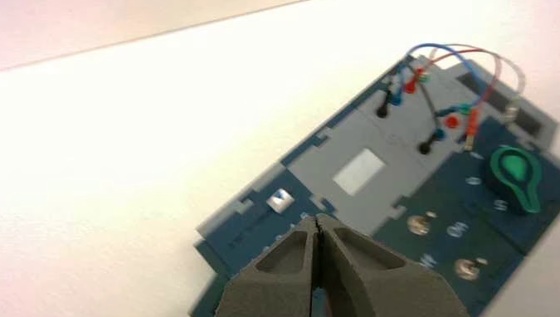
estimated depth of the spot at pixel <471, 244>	309 millimetres
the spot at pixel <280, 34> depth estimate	521 millimetres
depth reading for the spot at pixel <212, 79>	488 millimetres
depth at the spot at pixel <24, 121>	463 millimetres
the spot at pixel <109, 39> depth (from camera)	516 millimetres
